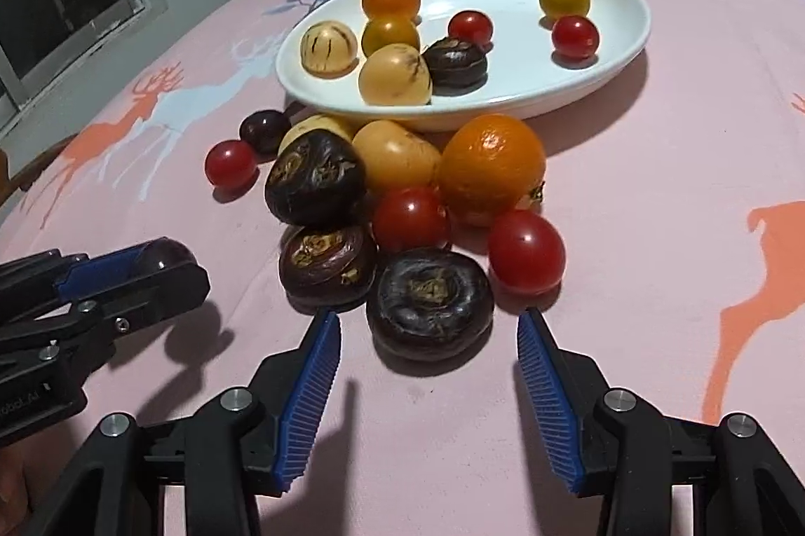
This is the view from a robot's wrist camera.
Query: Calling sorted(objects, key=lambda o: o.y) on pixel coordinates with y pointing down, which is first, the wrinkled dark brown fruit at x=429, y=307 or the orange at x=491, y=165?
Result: The orange.
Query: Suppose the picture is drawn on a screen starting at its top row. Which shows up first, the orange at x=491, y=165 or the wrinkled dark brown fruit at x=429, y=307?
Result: The orange.
